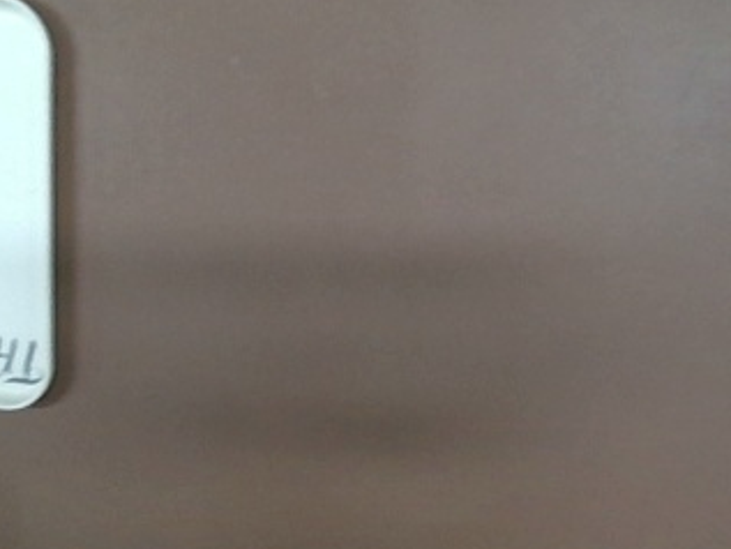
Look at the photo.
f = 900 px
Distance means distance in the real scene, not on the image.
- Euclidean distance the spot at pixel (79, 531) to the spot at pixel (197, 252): 220 millimeters
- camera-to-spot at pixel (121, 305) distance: 594 millimeters
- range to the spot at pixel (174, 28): 563 millimeters
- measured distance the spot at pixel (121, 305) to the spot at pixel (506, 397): 257 millimeters
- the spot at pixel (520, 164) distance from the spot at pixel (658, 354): 138 millimeters
